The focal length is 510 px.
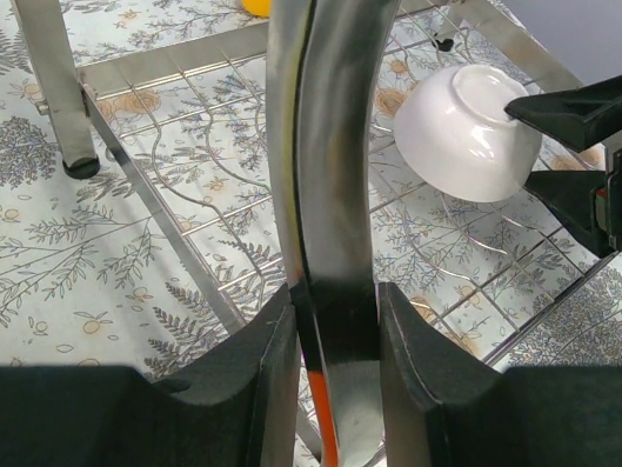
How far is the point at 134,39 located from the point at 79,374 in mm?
469

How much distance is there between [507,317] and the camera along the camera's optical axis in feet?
1.199

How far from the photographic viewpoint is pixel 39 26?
0.880ft

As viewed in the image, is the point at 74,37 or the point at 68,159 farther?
the point at 74,37

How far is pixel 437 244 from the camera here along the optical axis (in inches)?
15.36

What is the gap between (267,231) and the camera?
0.368 metres

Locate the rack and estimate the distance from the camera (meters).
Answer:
[320, 112], 0.090 meters

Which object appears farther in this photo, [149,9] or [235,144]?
[149,9]

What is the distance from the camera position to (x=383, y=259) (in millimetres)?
374

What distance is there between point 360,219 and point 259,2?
1.421ft

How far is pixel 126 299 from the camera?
0.322 meters

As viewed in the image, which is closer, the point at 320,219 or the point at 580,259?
the point at 320,219

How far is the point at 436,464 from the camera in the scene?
54mm

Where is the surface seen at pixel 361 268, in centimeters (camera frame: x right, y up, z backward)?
(1.2, -0.8, -11.6)

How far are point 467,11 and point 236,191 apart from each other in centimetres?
35.4

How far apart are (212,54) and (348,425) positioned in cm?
37.8

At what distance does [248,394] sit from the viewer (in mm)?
69

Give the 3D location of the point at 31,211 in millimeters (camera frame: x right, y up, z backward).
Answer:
(-182, 15, -342)
